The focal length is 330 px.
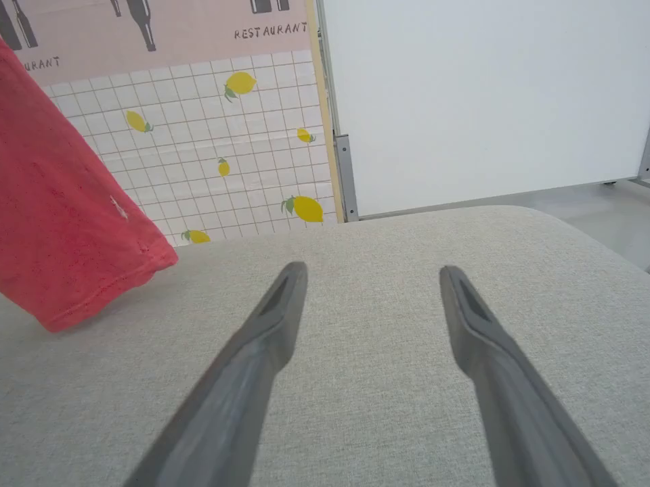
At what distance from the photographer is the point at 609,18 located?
3.008ft

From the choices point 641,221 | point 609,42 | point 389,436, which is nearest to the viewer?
point 389,436

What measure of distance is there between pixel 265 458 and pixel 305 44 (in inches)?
33.90

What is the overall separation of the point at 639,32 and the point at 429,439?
1.439 meters

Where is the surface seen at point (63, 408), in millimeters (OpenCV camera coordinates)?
(-192, 122, 261)

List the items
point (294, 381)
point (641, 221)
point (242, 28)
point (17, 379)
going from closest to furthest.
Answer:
point (294, 381)
point (17, 379)
point (242, 28)
point (641, 221)

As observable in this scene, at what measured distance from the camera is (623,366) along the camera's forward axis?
227 mm

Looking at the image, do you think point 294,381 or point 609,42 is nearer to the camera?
point 294,381

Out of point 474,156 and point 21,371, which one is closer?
point 21,371

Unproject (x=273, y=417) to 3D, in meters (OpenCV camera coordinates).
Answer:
(-0.034, 0.116, 0.227)

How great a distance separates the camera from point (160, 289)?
388mm

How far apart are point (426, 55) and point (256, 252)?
2.890 feet

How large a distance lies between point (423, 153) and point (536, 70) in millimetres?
438

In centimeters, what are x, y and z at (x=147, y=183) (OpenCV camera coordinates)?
(-48.0, -16.4, 96.4)

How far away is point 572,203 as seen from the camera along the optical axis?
4.194 ft

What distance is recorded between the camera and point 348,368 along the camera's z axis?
25.3 cm

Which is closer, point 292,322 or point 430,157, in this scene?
point 292,322

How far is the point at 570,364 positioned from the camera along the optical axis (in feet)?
0.774

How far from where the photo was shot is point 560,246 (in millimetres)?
378

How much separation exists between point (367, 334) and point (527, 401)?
0.734 ft

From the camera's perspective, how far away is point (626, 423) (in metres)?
0.193

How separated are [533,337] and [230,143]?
853 millimetres

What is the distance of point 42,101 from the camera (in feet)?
0.939
